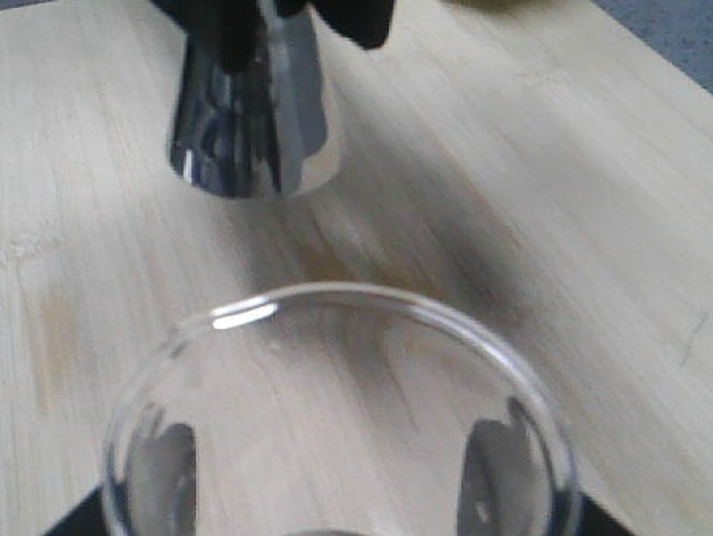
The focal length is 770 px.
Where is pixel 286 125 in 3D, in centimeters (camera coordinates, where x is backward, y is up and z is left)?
(-16.5, 3.0, 1.5)

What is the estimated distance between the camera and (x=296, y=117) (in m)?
0.166

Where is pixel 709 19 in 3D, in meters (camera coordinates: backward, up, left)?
(-0.340, 0.107, -0.152)

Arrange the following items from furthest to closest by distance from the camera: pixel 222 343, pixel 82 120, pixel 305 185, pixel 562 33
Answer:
pixel 562 33 > pixel 82 120 > pixel 305 185 > pixel 222 343

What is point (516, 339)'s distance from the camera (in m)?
0.200

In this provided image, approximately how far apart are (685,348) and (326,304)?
0.437ft

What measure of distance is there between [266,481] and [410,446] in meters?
0.021

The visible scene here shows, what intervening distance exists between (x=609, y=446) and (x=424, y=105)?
138mm

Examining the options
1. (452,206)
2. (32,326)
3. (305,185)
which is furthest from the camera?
(452,206)

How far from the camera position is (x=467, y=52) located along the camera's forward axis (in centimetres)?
28.9

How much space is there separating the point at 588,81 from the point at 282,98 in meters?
0.154

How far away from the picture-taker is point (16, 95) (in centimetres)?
28.2

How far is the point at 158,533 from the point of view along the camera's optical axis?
0.298ft

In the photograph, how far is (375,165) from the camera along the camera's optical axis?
250 millimetres

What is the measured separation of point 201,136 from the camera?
0.548 feet

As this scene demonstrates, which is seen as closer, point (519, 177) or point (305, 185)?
point (305, 185)

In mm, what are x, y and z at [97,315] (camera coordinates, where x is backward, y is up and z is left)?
(-209, -13, 70)

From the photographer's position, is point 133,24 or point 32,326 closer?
point 32,326

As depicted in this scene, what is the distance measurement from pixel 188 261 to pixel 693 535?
0.144m

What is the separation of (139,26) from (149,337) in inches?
6.33

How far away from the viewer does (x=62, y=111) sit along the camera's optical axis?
0.903 feet

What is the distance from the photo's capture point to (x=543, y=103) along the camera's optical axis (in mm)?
269

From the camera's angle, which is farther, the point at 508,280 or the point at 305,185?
the point at 508,280
